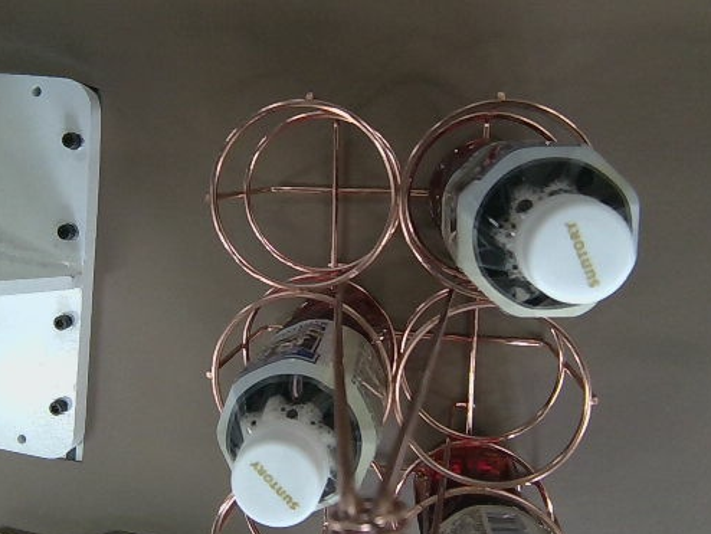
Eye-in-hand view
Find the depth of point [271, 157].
0.419 m

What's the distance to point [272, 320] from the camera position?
0.430 m

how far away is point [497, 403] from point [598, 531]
0.098 m

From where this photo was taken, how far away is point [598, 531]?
0.415 m

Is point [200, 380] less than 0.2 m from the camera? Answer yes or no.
no

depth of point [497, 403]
0.416 m

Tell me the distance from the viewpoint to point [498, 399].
0.416 m

